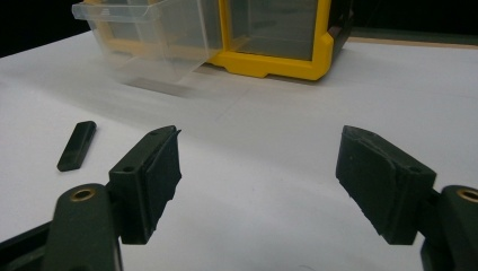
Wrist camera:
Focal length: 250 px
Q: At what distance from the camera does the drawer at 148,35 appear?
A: 24.4 centimeters or so.
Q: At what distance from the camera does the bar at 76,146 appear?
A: 21.4 centimeters or so.
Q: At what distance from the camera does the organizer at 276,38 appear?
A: 29.0 centimeters or so.
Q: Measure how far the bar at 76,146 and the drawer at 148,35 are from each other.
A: The distance is about 12.5 centimeters.
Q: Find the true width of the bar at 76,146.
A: I'd say 2.1 centimeters.
